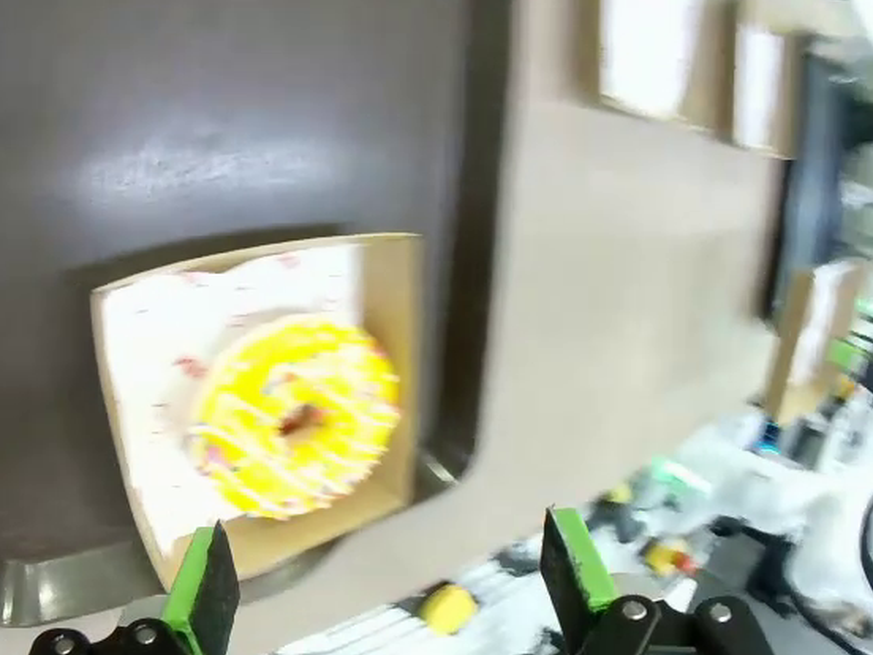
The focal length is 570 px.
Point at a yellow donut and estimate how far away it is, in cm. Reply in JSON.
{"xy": [296, 415], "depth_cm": 24.4}
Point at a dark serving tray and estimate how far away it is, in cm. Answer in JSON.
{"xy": [120, 116], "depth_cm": 19.3}
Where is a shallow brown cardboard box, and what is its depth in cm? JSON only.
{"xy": [264, 543], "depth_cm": 26.2}
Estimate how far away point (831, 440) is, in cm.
195.9
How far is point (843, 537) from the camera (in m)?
0.640
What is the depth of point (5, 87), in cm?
16.2
